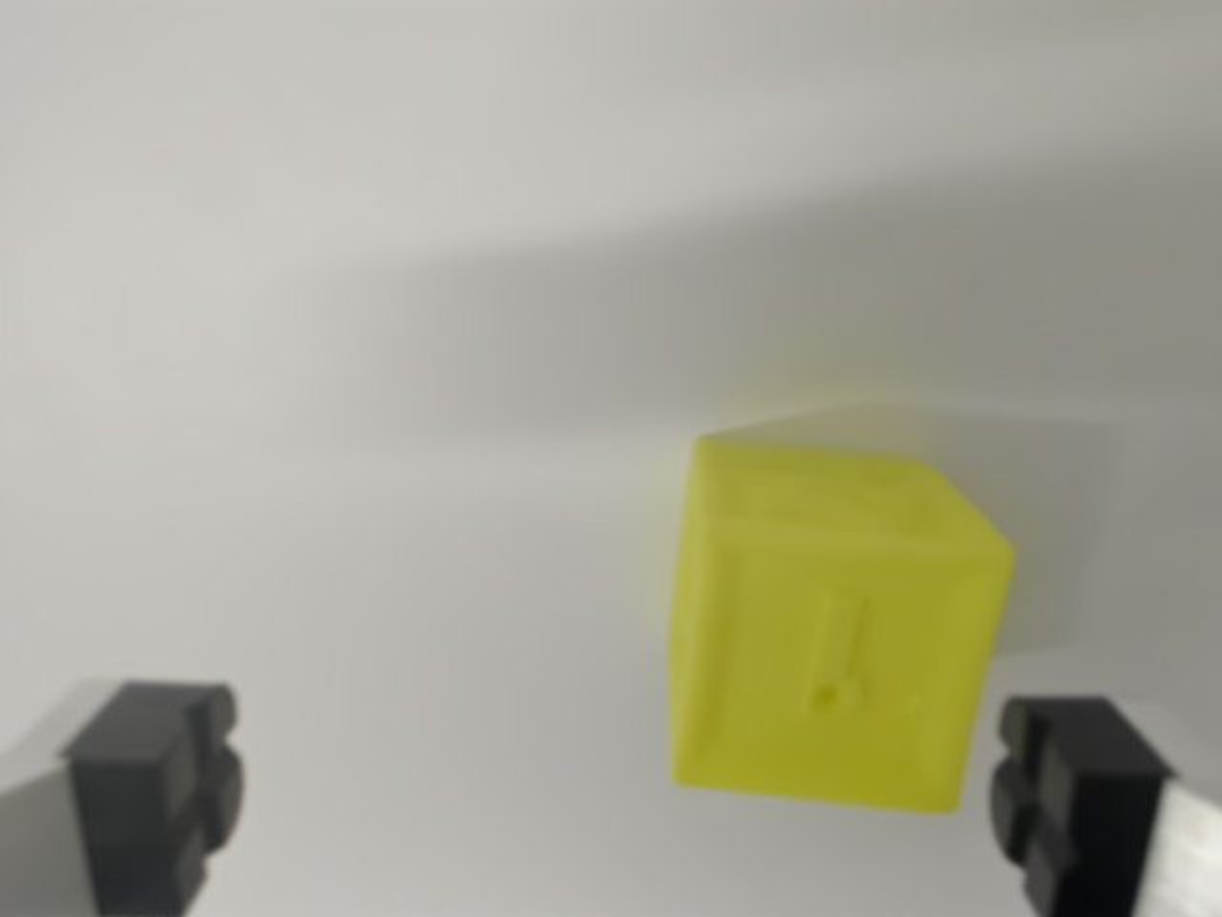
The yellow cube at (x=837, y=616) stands 53 millimeters high.
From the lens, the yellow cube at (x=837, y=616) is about 168 millimeters away.
